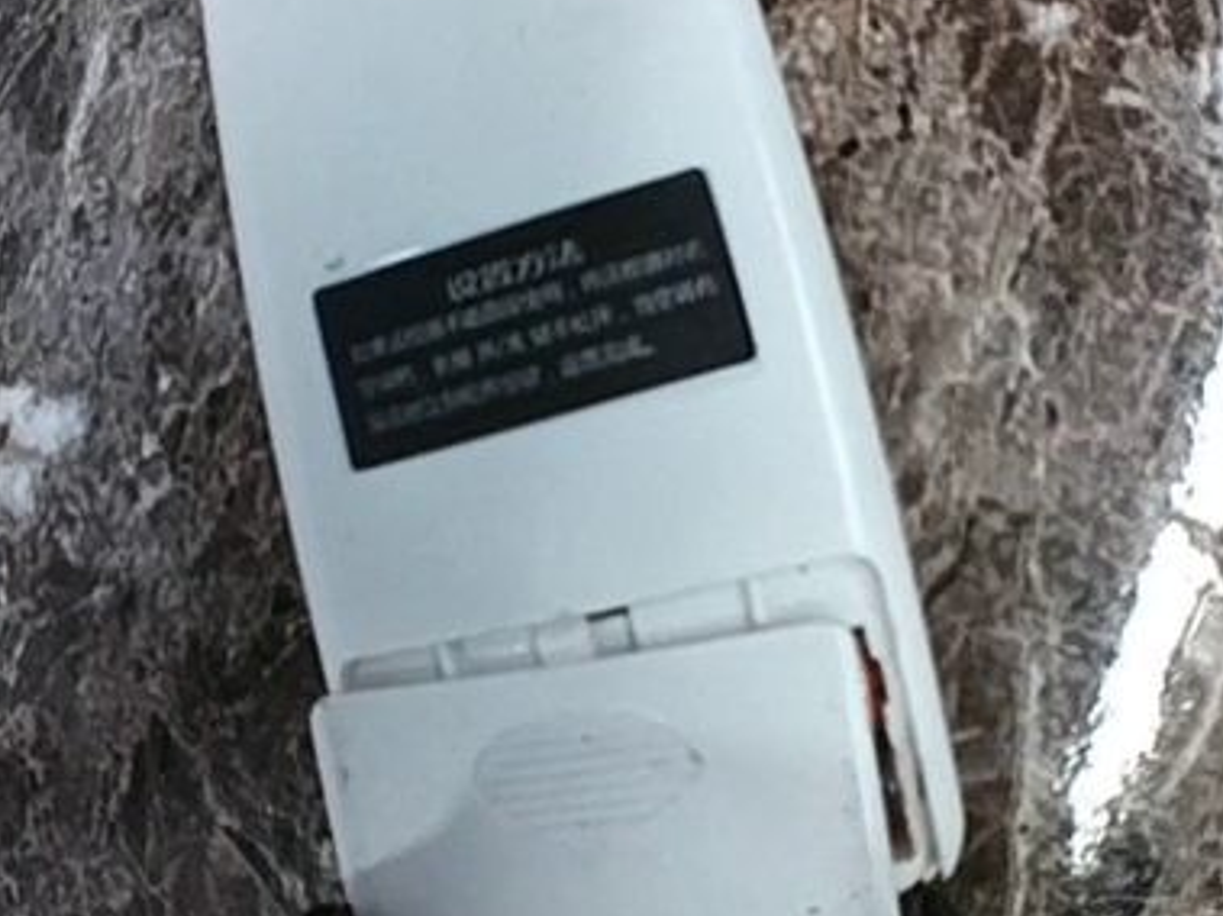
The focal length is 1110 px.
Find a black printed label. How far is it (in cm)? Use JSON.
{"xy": [608, 298], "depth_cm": 9.2}
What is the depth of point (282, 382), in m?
0.098
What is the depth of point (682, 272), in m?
0.091
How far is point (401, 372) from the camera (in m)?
0.095
